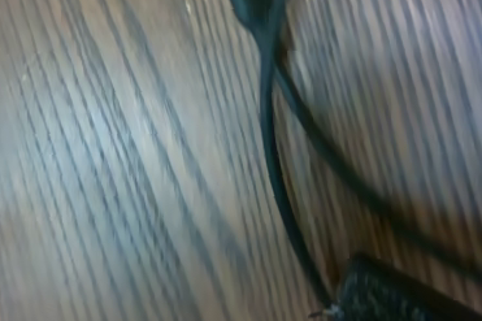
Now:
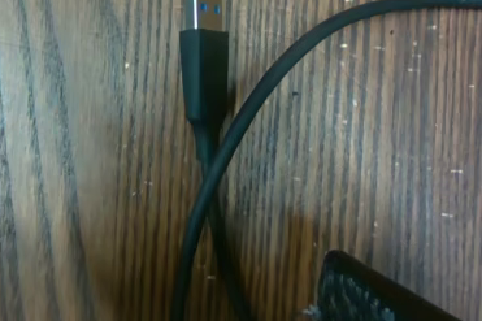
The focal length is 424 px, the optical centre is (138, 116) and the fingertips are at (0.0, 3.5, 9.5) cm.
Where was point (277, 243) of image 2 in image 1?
[362, 108]
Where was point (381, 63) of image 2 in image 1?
out of view
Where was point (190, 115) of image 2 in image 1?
[241, 18]
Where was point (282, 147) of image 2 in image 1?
[339, 23]
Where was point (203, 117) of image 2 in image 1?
[252, 17]
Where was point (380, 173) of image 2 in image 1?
[446, 10]
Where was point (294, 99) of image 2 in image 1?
out of view
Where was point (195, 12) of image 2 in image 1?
out of view
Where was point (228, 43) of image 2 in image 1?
out of view
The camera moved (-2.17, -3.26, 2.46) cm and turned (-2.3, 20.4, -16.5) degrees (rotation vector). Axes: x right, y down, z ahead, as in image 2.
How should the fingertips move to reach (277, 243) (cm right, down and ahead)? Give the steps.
Match in image 1: (362, 108)
Lens distortion: small
Corrected for the turn = (362, 108) rotated by (2.3, -20.4, 16.5) degrees = (191, 130)
Disparity in y = 130 - 243 = -113 px
Pixels from centre = 130 - 116 = 14 px
Depth = (focal length × move down - pixels from centre × move ahead) / disparity = (424 × (-3.26) - 14 × 2.46) / (-113) = (-1382.24 - 34.44) / (-113) = -1416.68 / (-113) = 12.5 cm
Right of the camera = (x - centre x) × depth / focal length = (277 - 138) × 12.5 / 424 = 4.1 cm
Down from the camera = (y - centre y) × depth / focal length = (243 - 116) × 12.5 / 424 = 3.7 cm
From the fingertips = (right, down, depth) - fingertips = (4.1, 3.7, 12.5) - (0.0, 3.5, 9.5) = (4.1, 0.2, 3.0) cm
Would the fingertips close on that exact spot? no
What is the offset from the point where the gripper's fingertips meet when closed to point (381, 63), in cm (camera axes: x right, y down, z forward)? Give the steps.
Match in image 1: out of view, so can't triangulate
Depth by eye ≈ 12.2 cm
Right of the camera = (x - centre x) × depth / focal length = (381 - 138) × 12.2 / 424 = 7.0 cm
Down from the camera = (y - centre y) × depth / focal length = (63 - 116) × 12.2 / 424 = -1.5 cm
From the fingertips = (right, down, depth) - fingertips = (7.0, -1.5, 12.2) - (0.0, 3.5, 9.5) = (7.0, -5.0, 2.7) cm
Would the fingertips close on that exact spot? no
